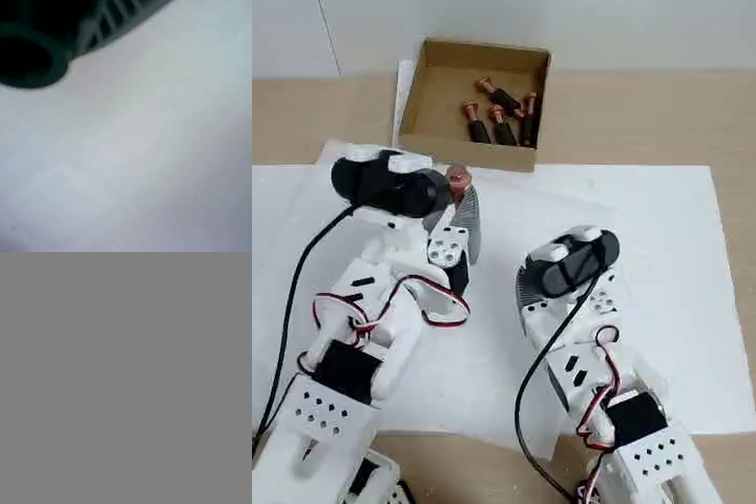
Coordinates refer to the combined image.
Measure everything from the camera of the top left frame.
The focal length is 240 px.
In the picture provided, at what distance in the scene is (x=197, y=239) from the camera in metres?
0.319

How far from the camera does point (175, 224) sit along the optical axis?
31.0 cm

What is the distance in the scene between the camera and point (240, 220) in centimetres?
30.3

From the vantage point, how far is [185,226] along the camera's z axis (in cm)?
31.1

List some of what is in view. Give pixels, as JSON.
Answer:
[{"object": "black sleeve", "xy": [17, 59]}]

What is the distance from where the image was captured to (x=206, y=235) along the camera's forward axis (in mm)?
316
